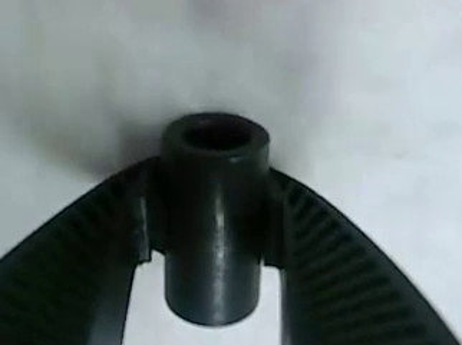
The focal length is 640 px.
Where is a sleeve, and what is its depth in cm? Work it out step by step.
Pixel: (214, 242)
Edge pixels: (216, 113), (216, 325)
Apparent size = 325 − 113 = 212 px
Physical size ≈ 4.5 cm
Depth = focal length × physical size ÷ apparent size = 640 × 4.5 ÷ 212 = 13.6 cm
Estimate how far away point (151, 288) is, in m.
0.169
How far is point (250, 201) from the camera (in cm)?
12.7
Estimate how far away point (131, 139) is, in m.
0.151
